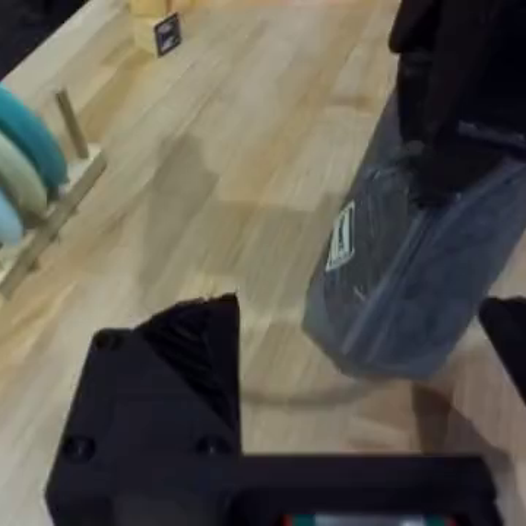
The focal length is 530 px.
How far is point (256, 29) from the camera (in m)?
0.490
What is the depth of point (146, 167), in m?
0.390
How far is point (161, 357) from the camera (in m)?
0.130
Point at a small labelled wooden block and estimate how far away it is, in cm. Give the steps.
Pixel: (155, 29)
Endpoints: (134, 39), (181, 33)
Size in pixels = √((181 - 134)² + (39 - 33)²) = 47 px
Real size ≈ 4.1 cm
Depth = focal length × real size / size in pixels = 530 × 4.1 / 47 = 46.2 cm
